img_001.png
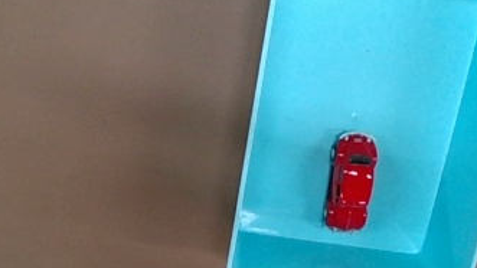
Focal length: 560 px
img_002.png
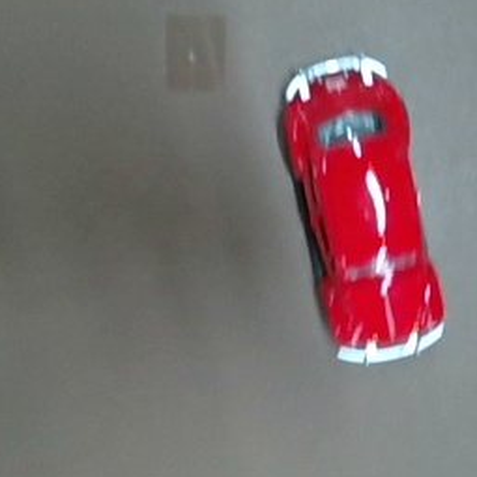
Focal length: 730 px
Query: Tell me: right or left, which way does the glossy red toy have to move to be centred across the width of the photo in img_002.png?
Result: Left.
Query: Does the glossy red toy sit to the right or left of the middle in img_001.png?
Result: Right.
